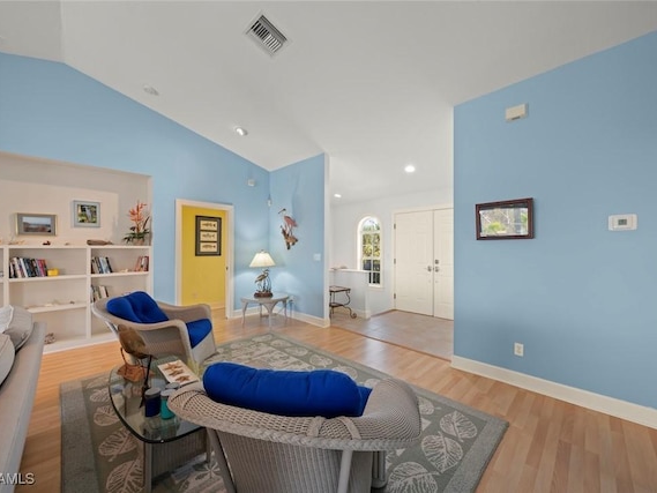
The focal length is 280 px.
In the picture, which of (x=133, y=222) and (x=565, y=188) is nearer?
(x=565, y=188)

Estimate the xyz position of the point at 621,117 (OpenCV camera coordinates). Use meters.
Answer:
(2.16, -0.95, 2.09)

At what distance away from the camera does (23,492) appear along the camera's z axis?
137 cm

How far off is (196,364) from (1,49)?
393cm

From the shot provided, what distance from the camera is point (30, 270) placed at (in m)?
3.14

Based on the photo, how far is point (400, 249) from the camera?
19.0 ft

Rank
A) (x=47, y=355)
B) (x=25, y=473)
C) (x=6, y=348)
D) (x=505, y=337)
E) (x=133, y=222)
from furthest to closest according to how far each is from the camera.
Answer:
(x=133, y=222)
(x=47, y=355)
(x=505, y=337)
(x=25, y=473)
(x=6, y=348)

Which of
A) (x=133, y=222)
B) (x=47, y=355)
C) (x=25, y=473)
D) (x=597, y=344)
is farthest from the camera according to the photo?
(x=133, y=222)

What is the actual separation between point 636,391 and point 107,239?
5.68 m

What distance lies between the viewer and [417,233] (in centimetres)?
549

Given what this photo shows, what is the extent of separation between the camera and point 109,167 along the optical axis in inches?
143

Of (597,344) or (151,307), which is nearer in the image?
(597,344)

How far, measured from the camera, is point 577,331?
2242mm

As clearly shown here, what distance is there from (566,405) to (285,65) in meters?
3.83

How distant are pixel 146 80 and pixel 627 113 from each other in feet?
15.4

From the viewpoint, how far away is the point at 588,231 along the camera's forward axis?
220 cm

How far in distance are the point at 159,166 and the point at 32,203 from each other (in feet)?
4.86

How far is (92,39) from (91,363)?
3401 millimetres

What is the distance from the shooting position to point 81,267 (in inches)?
141

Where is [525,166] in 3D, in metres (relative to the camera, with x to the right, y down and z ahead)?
(1.74, -0.70, 2.48)

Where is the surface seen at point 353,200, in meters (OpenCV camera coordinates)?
(0.58, -1.07, 6.44)

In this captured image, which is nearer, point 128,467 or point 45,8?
point 128,467

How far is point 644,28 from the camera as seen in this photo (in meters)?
1.97
